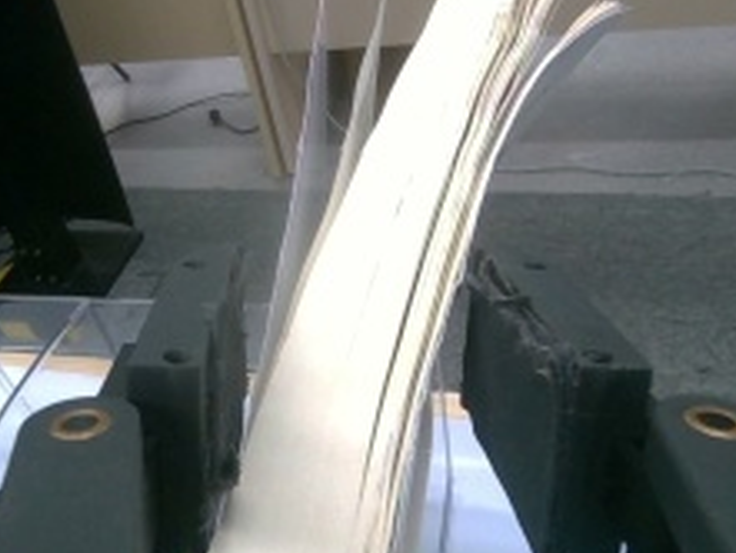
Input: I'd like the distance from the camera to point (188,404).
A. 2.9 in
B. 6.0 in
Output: A
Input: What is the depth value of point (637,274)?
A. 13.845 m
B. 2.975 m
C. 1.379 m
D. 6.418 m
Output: C
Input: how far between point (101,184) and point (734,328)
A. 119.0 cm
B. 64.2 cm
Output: A
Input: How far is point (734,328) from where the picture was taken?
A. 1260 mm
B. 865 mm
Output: A
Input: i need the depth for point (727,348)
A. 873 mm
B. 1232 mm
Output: B
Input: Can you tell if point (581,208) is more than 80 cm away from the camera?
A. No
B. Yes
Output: B
